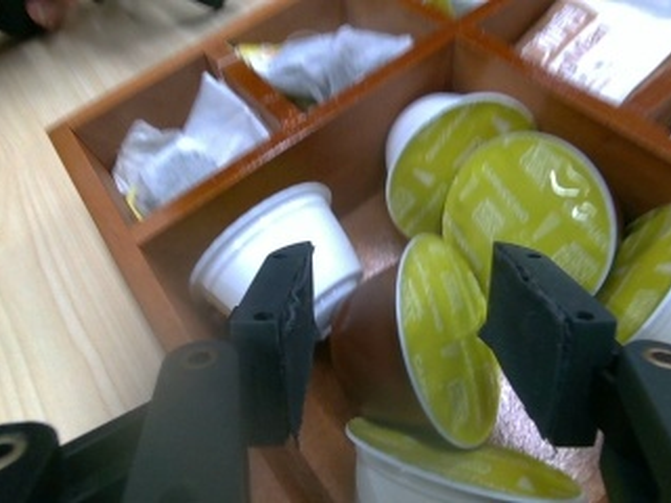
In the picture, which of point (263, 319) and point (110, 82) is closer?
point (263, 319)

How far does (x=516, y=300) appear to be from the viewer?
81 mm

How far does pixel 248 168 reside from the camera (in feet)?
0.445

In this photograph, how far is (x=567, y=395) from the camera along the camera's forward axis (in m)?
0.069

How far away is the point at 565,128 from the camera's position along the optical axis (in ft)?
0.432

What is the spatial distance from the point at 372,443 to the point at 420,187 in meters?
0.079

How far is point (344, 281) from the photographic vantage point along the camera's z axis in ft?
0.421

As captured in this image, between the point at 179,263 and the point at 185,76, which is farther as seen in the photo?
the point at 185,76

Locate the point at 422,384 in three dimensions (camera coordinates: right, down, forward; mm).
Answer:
(19, 29, 100)

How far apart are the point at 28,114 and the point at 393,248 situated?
222 mm

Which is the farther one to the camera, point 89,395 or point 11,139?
point 11,139

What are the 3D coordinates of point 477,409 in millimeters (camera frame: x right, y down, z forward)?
(30, 33, 94)

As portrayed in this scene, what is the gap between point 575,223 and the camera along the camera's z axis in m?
0.111

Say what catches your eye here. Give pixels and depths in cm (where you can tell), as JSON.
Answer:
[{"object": "white capsule", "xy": [279, 237]}, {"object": "box wall", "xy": [160, 225], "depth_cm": 13.0}]

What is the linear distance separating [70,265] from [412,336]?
160 millimetres

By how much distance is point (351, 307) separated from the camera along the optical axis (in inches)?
4.25

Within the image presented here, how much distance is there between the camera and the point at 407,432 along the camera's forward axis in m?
0.098

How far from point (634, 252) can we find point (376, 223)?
0.286 feet
